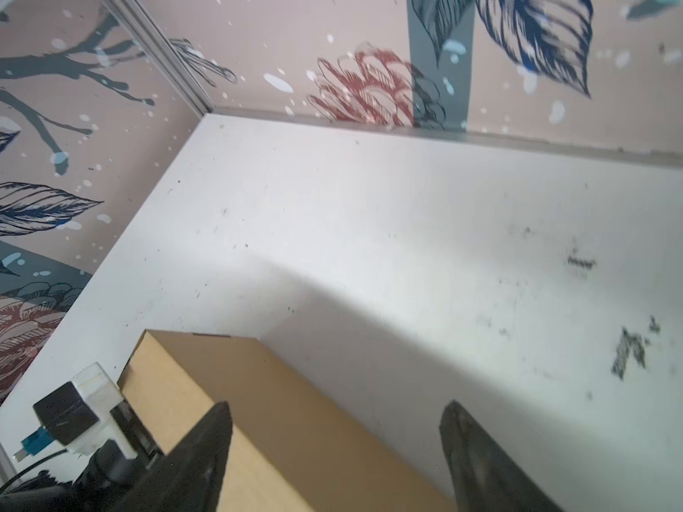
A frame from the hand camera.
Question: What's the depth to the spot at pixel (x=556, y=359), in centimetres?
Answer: 30.2cm

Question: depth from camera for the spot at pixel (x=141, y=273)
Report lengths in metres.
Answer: 0.539m

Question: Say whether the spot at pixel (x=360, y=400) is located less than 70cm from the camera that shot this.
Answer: yes

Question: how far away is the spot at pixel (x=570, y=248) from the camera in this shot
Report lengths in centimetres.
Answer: 34.0cm

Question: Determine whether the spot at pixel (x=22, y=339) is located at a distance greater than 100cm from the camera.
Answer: no

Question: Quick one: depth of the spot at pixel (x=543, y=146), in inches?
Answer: 16.1in

